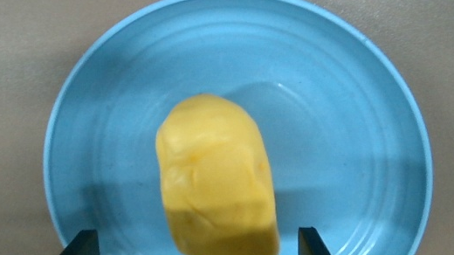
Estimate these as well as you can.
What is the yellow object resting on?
A blue plate

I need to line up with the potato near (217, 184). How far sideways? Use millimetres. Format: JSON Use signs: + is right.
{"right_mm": 9}

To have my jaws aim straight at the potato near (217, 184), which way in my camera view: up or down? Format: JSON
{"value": "up"}

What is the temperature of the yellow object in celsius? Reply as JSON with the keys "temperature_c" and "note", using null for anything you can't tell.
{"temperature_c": null, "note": "The temperature can't be told from the photo."}

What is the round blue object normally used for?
Holding or serving food

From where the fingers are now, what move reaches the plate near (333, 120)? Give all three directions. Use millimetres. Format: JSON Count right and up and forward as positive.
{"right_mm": 70, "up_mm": 53, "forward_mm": 21}

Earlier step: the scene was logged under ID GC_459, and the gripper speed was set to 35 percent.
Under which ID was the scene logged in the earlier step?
GC_459

